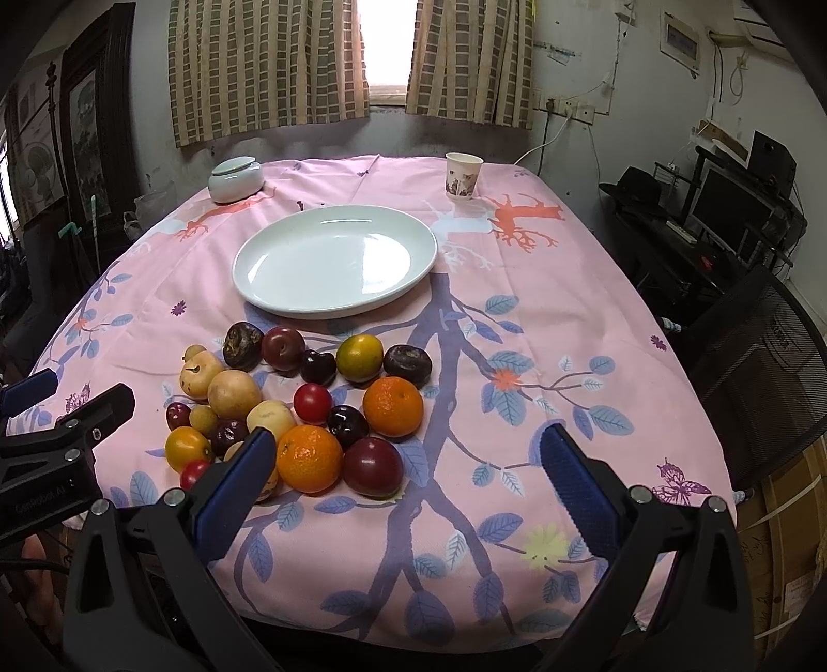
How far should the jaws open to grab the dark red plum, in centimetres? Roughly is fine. Close to 4 cm.
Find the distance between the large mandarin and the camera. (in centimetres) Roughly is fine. Maybe 18 cm.
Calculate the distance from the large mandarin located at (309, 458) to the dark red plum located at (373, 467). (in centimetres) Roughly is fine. I'd say 4 cm.
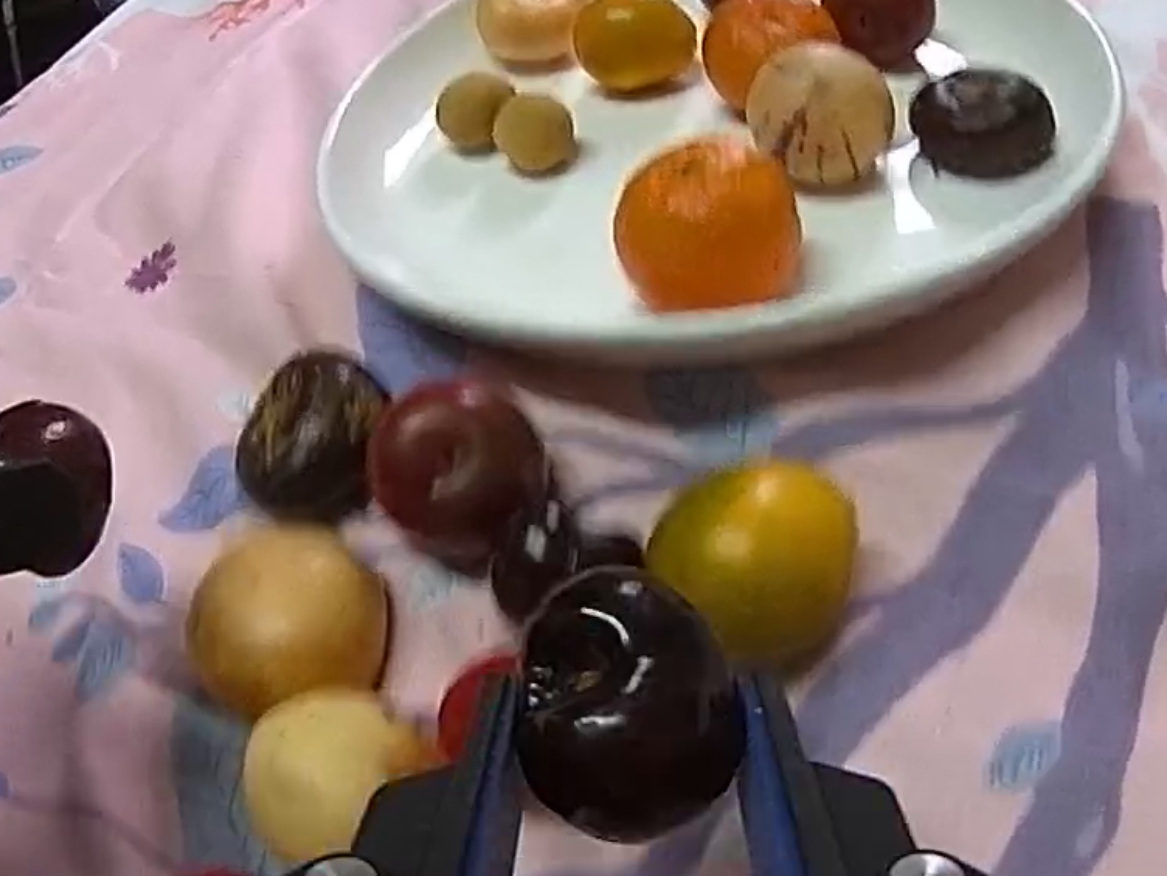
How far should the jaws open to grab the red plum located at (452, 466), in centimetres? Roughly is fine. Close to 4 cm.
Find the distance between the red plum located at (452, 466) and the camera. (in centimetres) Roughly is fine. Maybe 19 cm.
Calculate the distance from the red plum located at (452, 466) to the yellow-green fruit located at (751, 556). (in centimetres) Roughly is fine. I'd say 7 cm.
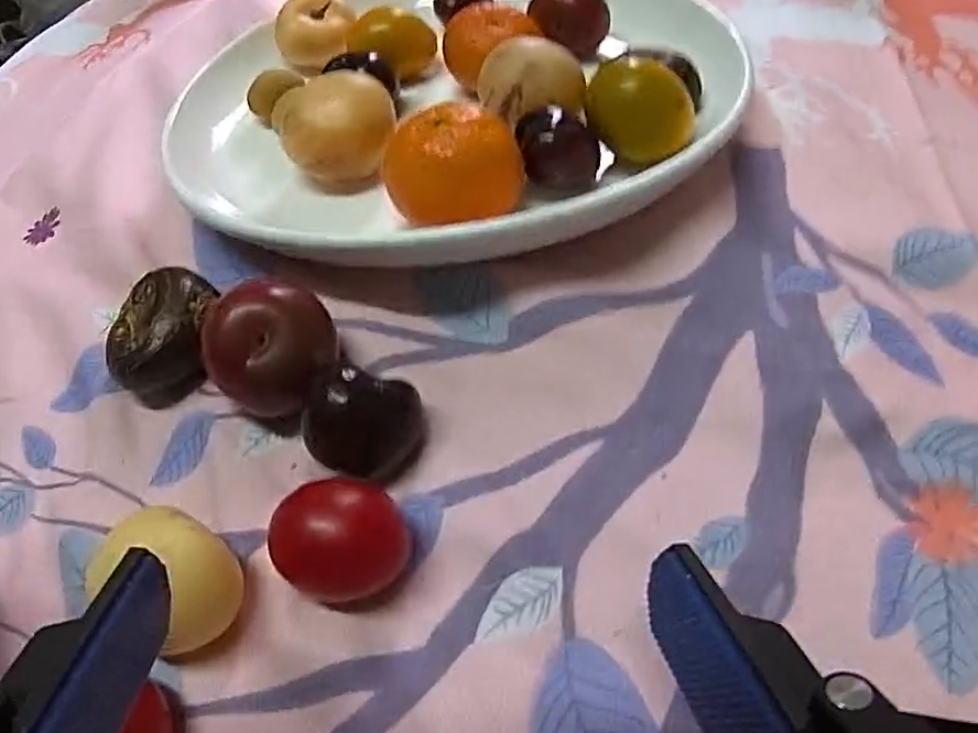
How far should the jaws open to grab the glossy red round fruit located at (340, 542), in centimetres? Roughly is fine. Close to 3 cm.
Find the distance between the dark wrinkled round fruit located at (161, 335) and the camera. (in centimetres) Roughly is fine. Maybe 20 cm.
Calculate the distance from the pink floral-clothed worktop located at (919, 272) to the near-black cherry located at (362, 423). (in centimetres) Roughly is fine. I'd say 19 cm.
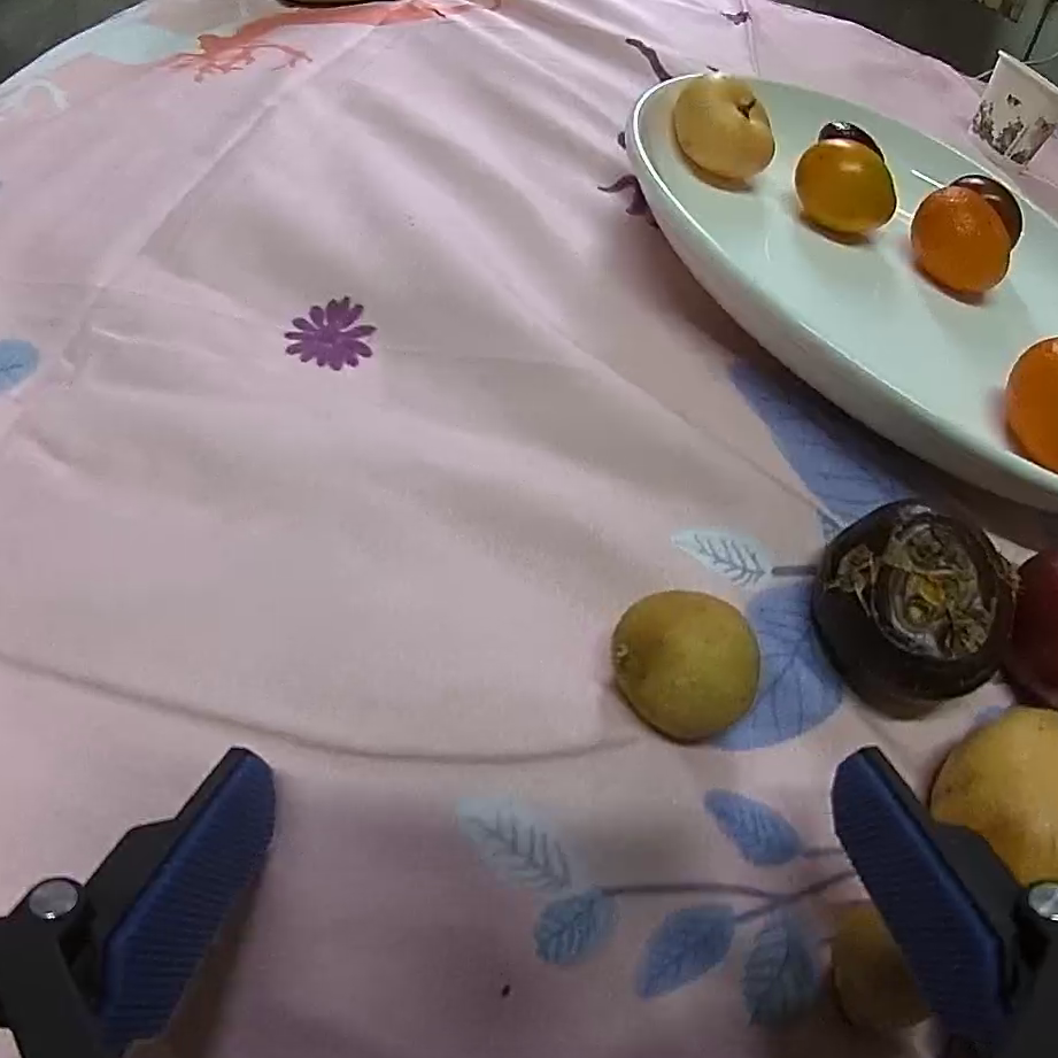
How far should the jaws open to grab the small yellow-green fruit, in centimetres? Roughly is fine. Close to 3 cm.
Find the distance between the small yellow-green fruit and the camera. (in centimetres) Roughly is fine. Maybe 12 cm.
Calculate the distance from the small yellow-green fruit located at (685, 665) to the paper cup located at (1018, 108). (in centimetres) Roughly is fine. I'd say 52 cm.
